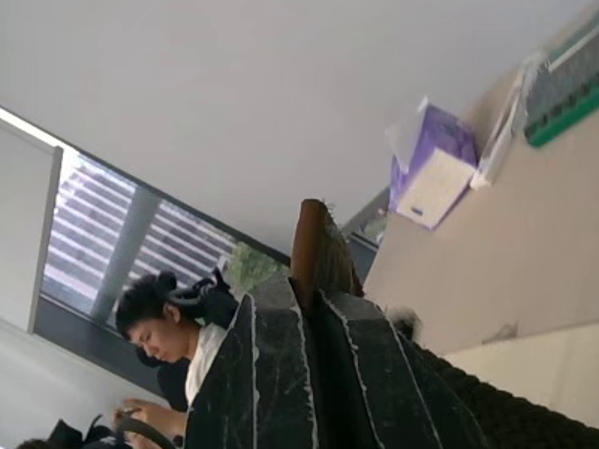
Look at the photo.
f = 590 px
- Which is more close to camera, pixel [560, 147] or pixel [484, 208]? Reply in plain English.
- In the depth comparison of pixel [560, 147] and pixel [484, 208], the closer one is pixel [560, 147].
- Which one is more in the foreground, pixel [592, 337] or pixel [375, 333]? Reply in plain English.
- Looking at pixel [592, 337] and pixel [375, 333], what sits nearer the lens is pixel [375, 333].
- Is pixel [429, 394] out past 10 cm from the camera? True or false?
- false
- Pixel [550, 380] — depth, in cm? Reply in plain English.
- The depth of pixel [550, 380] is 38.4 cm.
